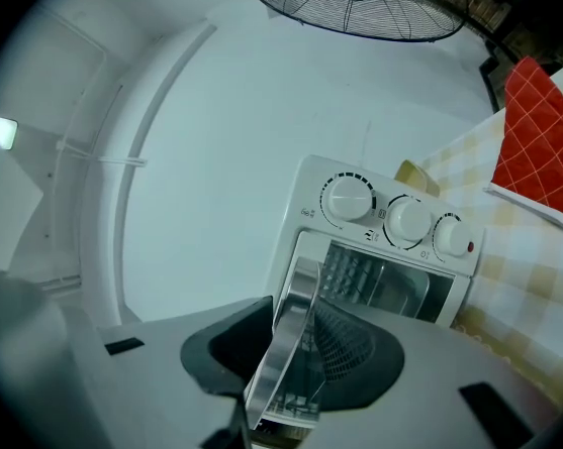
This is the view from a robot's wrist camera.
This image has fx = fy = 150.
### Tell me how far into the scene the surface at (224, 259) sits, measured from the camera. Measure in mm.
Seen from the camera, the surface at (224, 259) lies at a depth of 590 mm.

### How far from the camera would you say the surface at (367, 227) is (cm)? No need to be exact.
Along the camera's viewing axis, the surface at (367, 227) is 13 cm out.

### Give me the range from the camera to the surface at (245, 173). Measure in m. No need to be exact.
The surface at (245, 173) sits 0.57 m from the camera.

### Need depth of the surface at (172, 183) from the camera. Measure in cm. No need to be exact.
In this image, the depth of the surface at (172, 183) is roughly 65 cm.

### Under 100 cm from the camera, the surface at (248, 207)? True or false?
True.

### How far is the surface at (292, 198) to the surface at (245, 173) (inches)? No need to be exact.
The distance separating the surface at (292, 198) and the surface at (245, 173) is roughly 19 in.

